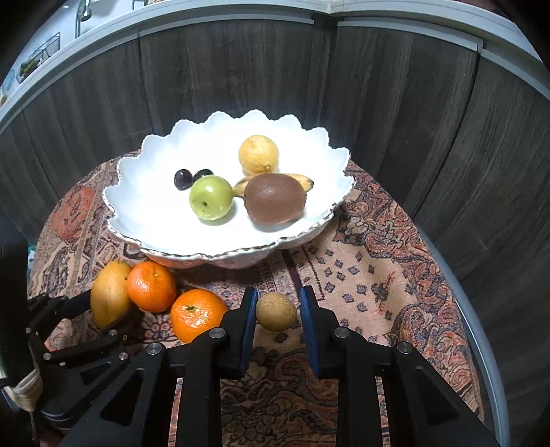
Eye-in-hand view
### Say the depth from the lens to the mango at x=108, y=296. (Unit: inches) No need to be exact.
5 inches.

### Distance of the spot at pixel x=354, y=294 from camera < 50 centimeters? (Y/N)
Y.

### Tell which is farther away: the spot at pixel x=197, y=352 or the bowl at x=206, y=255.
The bowl at x=206, y=255.

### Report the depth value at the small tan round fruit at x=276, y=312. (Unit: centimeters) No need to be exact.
10 centimeters.

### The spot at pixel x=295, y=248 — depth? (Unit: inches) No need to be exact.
9 inches.

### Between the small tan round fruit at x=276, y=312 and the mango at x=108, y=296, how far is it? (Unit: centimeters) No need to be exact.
15 centimeters.

